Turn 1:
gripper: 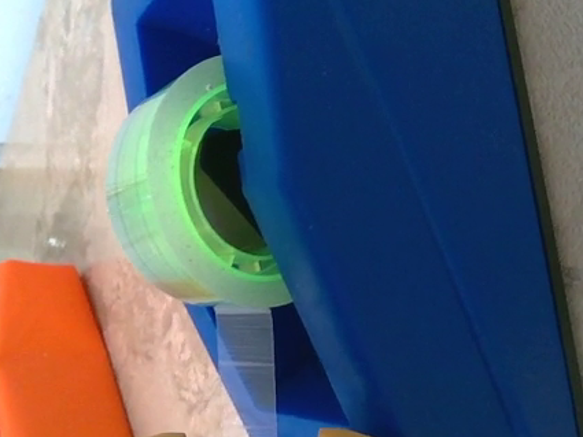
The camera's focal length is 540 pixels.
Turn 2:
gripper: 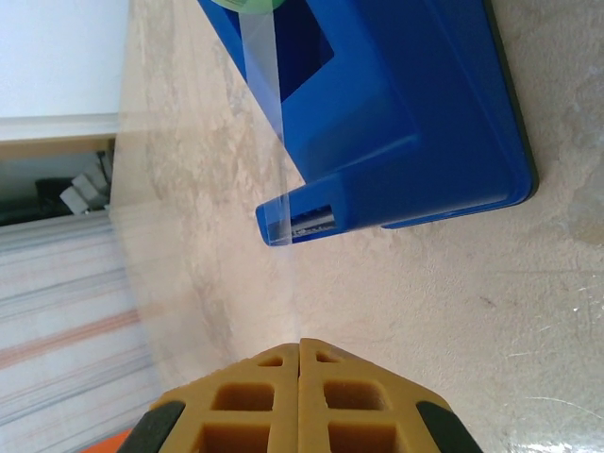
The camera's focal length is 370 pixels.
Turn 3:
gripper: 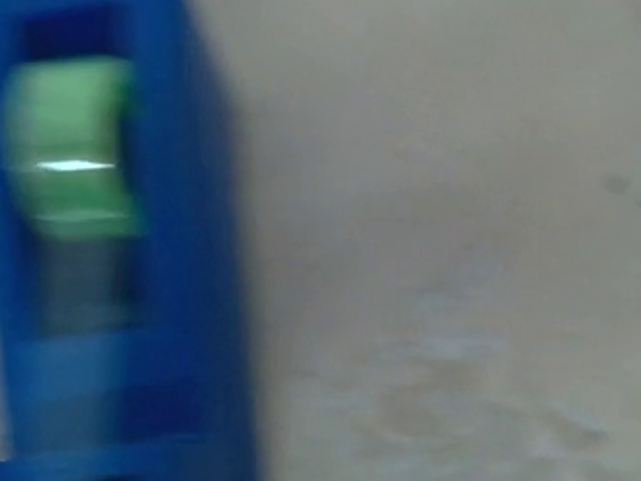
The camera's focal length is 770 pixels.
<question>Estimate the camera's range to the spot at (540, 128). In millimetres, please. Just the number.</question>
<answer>253</answer>
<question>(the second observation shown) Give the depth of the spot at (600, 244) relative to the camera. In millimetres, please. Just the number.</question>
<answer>100</answer>
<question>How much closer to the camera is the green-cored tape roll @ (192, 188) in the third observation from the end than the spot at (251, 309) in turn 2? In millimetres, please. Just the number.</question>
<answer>217</answer>
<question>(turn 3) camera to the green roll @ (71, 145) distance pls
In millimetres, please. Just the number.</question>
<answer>177</answer>
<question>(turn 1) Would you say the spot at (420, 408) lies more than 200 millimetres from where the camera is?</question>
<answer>no</answer>
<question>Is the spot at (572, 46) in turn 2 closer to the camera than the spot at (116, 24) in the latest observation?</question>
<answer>yes</answer>
